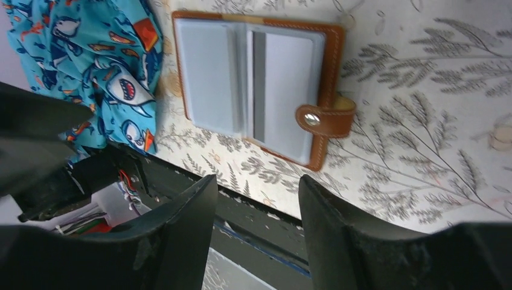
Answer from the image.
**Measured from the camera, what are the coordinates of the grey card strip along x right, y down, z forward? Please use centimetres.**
0.1, -7.7, 17.9

